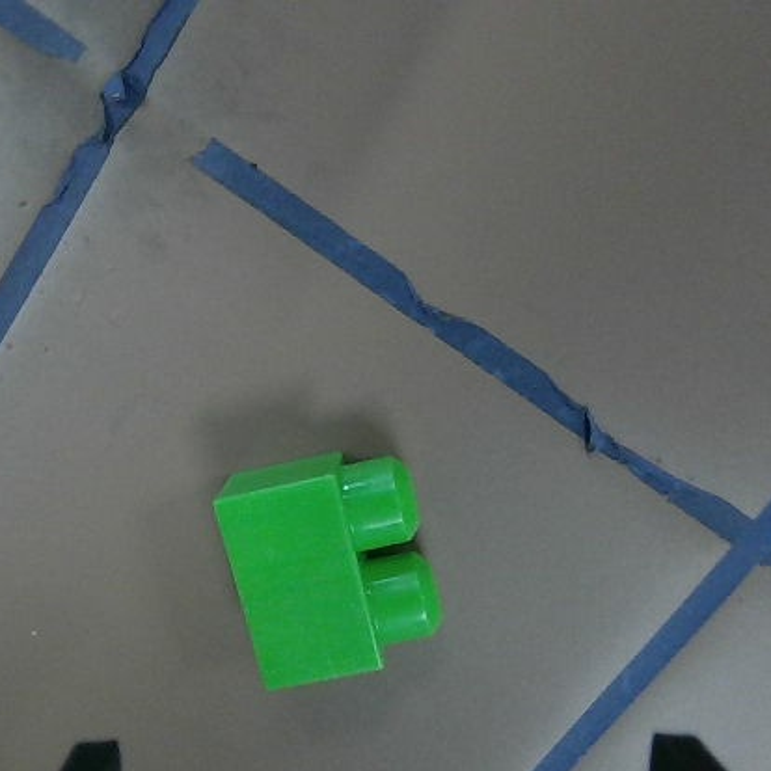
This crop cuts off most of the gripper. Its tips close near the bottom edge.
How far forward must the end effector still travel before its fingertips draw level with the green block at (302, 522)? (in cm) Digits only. 10
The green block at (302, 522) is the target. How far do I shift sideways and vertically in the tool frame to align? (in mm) 16 left, 25 up
